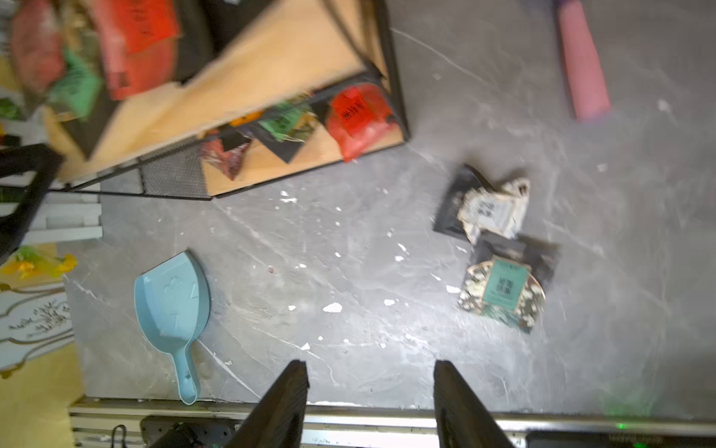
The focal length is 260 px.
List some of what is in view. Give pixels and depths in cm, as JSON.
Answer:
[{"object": "bright red bag", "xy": [358, 114], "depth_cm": 29.2}, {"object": "teal bag", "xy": [504, 286], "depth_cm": 27.6}, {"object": "crumpled white bag", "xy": [491, 210], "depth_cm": 27.0}]

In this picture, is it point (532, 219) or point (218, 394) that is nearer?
point (532, 219)

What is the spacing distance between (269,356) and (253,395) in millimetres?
71

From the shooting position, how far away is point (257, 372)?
391 mm

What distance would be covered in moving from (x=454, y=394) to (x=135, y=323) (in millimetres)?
587

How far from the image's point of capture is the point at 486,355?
0.955ft

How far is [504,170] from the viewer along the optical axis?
10.75 inches

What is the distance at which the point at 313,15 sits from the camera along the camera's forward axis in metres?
0.151

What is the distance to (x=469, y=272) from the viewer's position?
289 millimetres

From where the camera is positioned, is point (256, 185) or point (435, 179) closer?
point (435, 179)

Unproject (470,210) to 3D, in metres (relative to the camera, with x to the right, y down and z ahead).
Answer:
(0.122, -0.013, 0.276)

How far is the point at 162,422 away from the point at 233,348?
196 millimetres

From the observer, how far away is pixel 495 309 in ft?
0.927

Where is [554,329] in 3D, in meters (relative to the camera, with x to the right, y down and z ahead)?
(0.209, 0.105, 0.268)

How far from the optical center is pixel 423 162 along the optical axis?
298 mm

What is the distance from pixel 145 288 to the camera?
1.473 ft

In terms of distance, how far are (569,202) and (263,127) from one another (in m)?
0.345

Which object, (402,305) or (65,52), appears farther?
(402,305)
